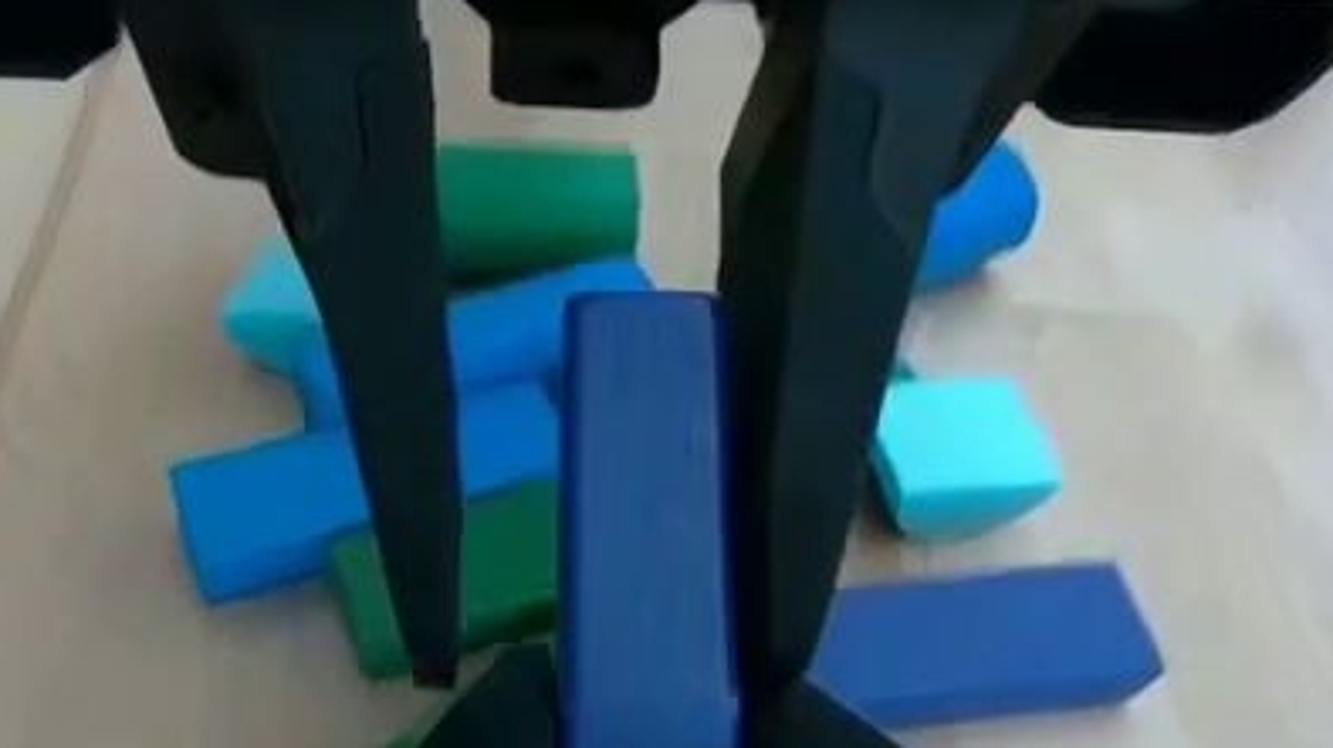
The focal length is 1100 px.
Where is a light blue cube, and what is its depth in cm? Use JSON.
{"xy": [969, 465], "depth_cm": 21.7}
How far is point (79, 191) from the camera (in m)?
0.27
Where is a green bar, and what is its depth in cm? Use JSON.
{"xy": [509, 522], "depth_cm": 20.4}
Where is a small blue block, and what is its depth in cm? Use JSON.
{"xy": [1006, 644], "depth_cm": 19.7}
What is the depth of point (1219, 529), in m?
0.24
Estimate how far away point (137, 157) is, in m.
0.28
